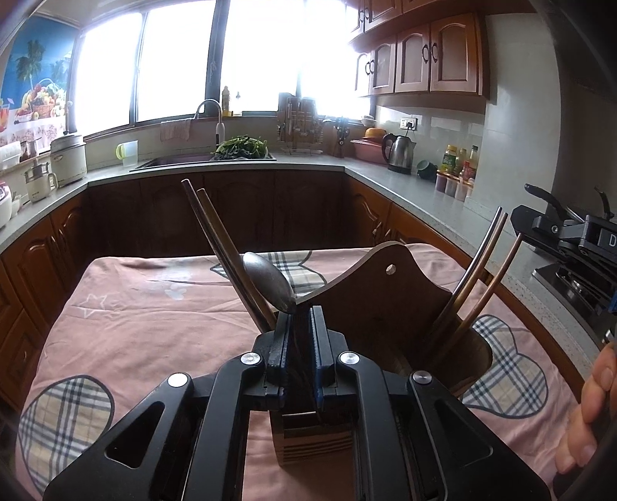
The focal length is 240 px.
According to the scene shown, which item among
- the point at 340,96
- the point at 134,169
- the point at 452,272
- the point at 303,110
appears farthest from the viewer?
the point at 340,96

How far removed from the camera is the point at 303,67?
4.753ft

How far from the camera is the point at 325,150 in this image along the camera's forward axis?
4.904 ft

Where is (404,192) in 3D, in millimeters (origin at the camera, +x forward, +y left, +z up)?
(802, -400, 223)

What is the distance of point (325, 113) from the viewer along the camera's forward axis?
1.651 meters

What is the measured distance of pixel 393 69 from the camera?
0.963 meters

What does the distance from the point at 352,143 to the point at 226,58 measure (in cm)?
118.9

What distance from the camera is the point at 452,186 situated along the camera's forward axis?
2.839 ft

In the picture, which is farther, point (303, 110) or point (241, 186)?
point (303, 110)

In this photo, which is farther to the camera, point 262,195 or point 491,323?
point 262,195

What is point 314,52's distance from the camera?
1403 millimetres

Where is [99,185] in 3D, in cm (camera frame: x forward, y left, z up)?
(90.9, 105.4, 36.2)

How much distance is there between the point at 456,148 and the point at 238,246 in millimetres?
1309

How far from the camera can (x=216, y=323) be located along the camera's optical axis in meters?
0.294

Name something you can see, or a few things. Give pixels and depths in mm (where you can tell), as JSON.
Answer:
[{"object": "metal spoon", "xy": [268, 281], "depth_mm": 112}, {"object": "pink cloth", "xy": [147, 316], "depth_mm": 283}, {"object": "wooden utensil holder", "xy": [386, 293], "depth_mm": 136}, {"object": "sink", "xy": [193, 160]}]

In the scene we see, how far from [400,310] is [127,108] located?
2185mm

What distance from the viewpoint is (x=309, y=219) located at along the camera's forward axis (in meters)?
1.282

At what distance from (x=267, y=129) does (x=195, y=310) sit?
1.490 m
